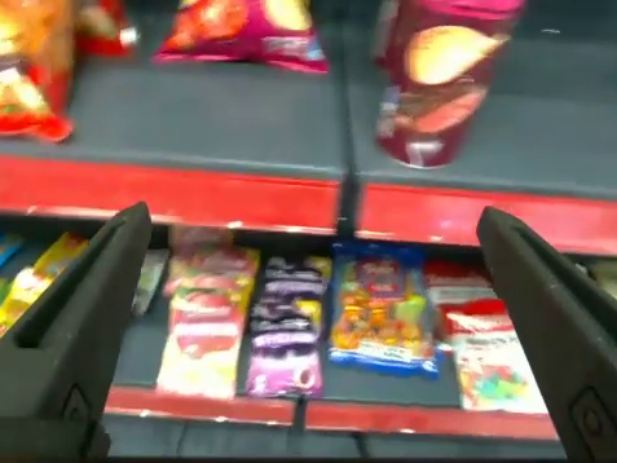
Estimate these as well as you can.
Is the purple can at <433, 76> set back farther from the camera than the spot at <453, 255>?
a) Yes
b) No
b
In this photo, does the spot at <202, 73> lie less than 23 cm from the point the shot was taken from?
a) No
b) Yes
a
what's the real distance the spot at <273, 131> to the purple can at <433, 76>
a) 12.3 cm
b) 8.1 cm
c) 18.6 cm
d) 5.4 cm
a
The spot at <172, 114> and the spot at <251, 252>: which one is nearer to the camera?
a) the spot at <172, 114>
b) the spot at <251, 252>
a
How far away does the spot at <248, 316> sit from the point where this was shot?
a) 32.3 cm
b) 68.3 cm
b
